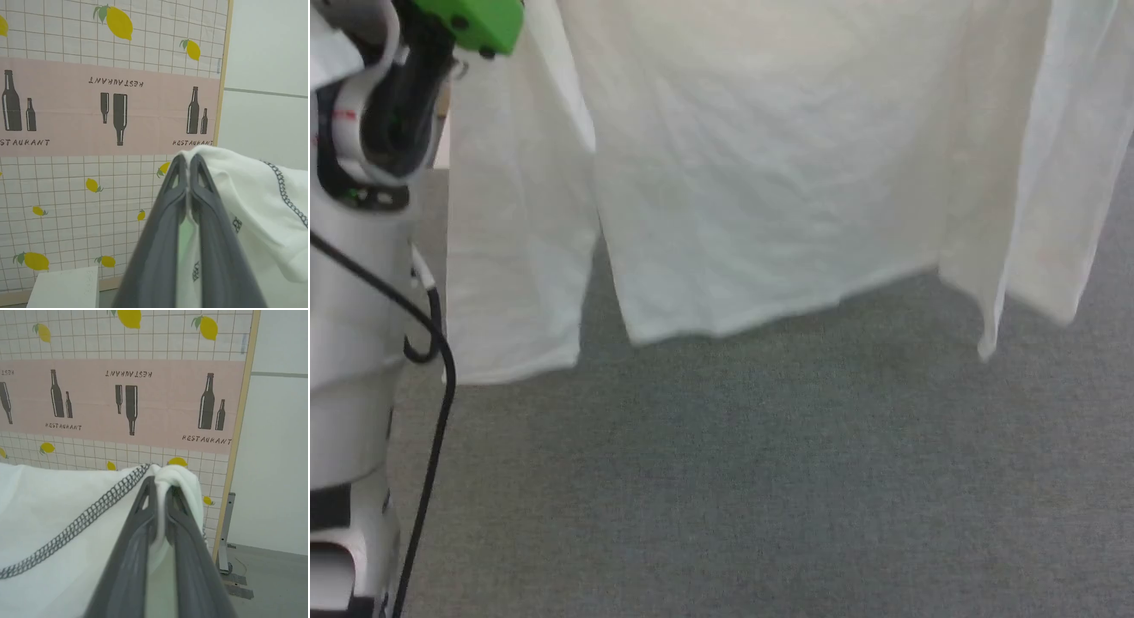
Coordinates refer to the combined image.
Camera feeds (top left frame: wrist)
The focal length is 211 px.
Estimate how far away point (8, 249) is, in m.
0.727
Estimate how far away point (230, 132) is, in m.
1.099
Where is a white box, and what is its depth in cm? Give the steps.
Location: (65, 286)
Opposite edges: (33, 286), (99, 286)
Size in pixels = 99 - 33 = 66 px
Actual size ≈ 23.6 cm
Depth = focal length * actual size / size in pixels = 211 * 23.6 / 66 = 75.4 cm
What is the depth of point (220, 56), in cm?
78.0
